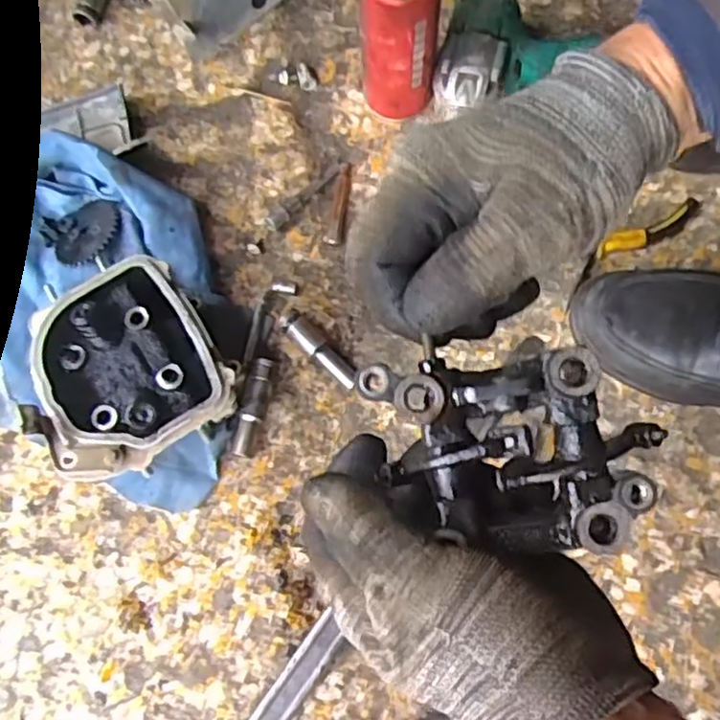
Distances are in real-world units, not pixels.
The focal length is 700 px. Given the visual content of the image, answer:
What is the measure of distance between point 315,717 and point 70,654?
0.184 m

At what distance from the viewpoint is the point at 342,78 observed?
0.627m

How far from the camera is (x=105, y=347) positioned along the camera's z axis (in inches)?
20.23

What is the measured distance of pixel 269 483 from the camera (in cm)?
53.6

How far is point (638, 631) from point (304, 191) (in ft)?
1.401

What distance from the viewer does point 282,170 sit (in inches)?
23.72

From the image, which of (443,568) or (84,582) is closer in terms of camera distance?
(443,568)

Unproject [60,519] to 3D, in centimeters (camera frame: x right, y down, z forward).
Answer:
(-22.7, 12.1, 53.2)

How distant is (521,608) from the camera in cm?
21.1

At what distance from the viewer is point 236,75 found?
628 millimetres

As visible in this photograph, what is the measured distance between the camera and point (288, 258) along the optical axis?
0.581 meters

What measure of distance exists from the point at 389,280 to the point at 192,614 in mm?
366

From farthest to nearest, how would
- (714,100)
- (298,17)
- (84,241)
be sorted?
(298,17), (84,241), (714,100)

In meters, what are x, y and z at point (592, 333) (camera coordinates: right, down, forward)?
(0.175, -0.020, 0.526)

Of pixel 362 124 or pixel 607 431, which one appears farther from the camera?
pixel 362 124

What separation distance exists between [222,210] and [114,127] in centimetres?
12.1

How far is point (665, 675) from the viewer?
0.494 meters

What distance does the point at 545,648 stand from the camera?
207 millimetres

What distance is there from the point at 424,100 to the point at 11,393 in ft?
1.354

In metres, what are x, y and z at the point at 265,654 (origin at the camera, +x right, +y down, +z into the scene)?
(-0.068, 0.212, 0.504)

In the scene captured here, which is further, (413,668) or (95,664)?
(95,664)

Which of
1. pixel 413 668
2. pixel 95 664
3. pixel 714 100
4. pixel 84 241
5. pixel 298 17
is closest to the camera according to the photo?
pixel 413 668

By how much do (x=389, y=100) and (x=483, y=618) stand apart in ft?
1.546
